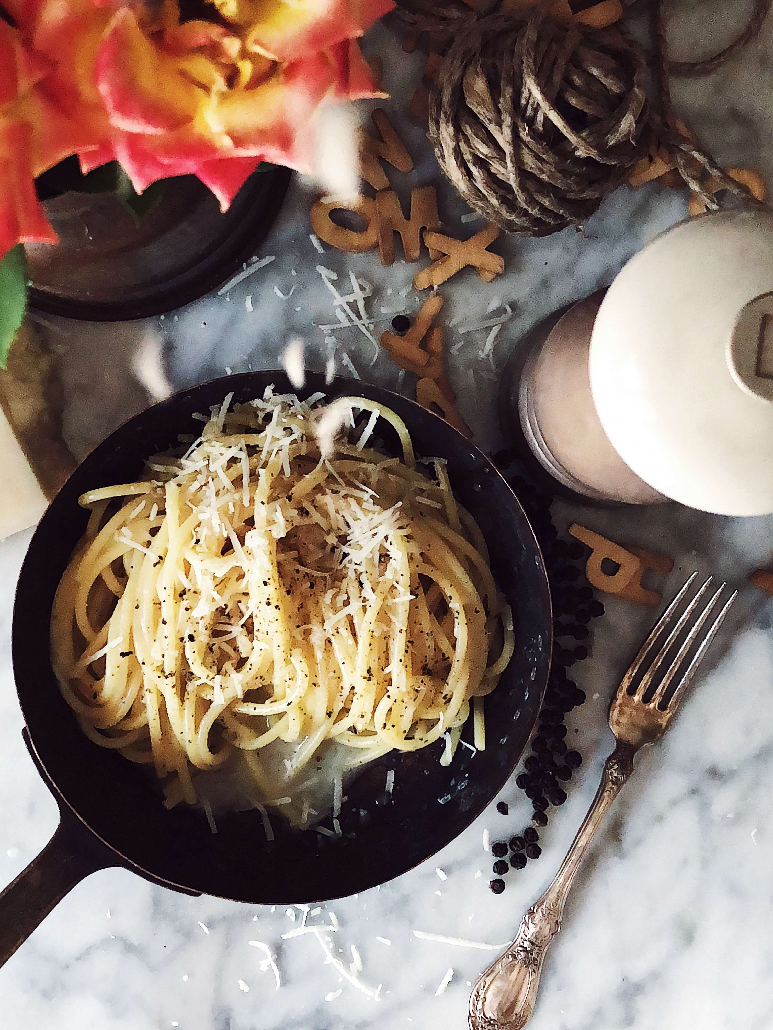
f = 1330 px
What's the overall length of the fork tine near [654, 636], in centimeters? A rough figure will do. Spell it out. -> Five centimetres
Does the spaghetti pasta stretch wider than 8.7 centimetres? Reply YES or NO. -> YES
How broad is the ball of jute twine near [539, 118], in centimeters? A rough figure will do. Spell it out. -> Seven centimetres
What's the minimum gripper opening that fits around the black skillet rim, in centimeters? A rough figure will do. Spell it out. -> Eighteen centimetres
